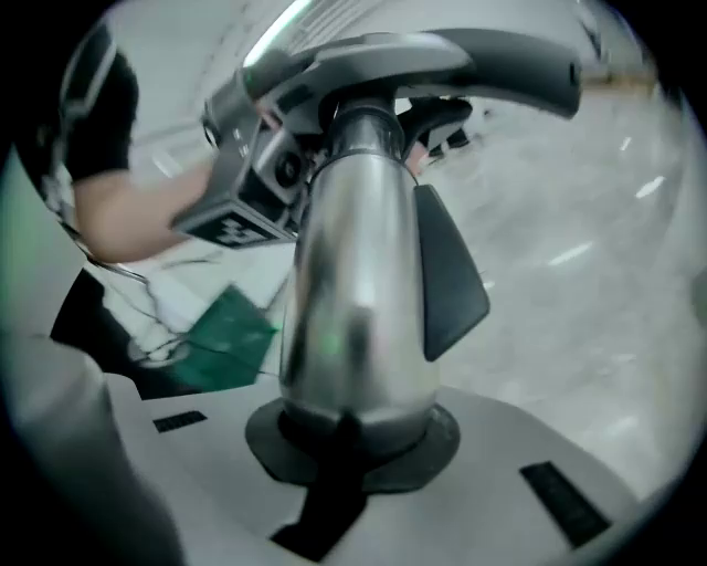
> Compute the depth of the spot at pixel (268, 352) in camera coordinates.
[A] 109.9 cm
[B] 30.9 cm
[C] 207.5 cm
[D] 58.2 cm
A
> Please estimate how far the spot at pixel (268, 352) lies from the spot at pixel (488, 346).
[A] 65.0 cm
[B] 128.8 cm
B
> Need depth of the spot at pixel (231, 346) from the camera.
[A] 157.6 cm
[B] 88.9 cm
B
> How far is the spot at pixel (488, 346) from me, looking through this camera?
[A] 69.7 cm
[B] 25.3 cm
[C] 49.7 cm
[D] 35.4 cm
D
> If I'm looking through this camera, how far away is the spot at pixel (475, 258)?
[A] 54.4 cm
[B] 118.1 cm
A
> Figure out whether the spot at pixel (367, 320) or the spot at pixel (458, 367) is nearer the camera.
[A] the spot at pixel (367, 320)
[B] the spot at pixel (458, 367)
A
